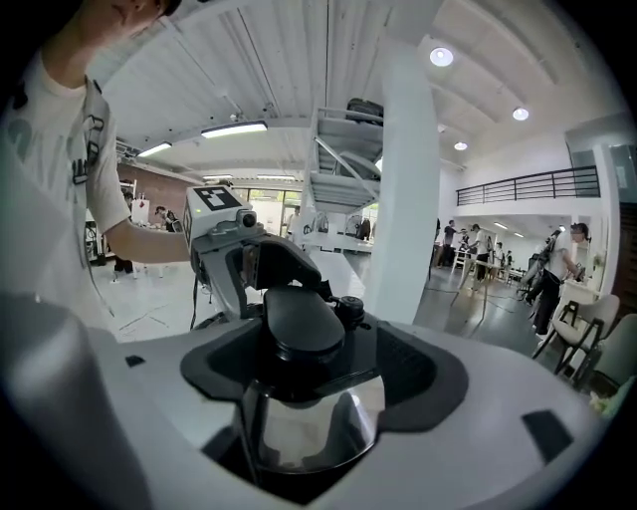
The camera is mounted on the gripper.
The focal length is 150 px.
What distance separates the point at (207,139) from the camera?

266 cm.

What distance separates the point at (294,120) from the camera?

200 cm.

What distance separates the point at (212,131) from the camera?

178 cm.

What distance separates the point at (454,211) from the camera?

464 cm.

What distance separates the point at (407,212) from the camera?

62 cm.

